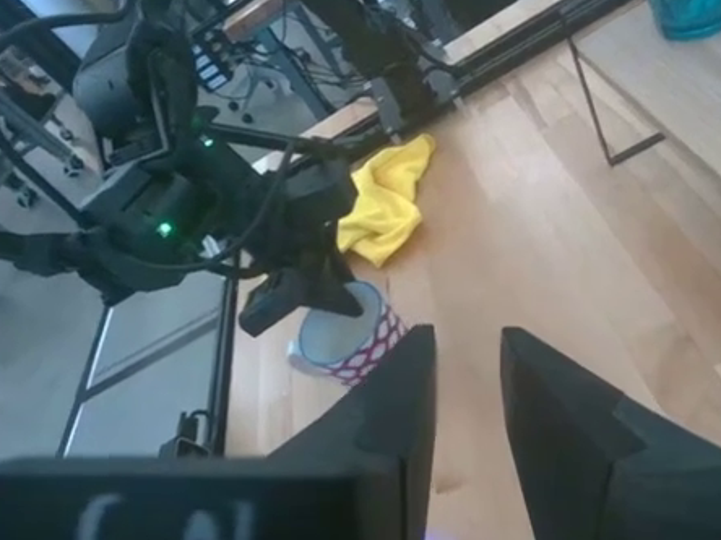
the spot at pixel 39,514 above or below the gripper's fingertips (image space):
Below.
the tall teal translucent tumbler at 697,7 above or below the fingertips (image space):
Above.
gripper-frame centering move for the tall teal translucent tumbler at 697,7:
Right by 19cm, up by 10cm.
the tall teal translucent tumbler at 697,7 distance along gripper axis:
34cm.
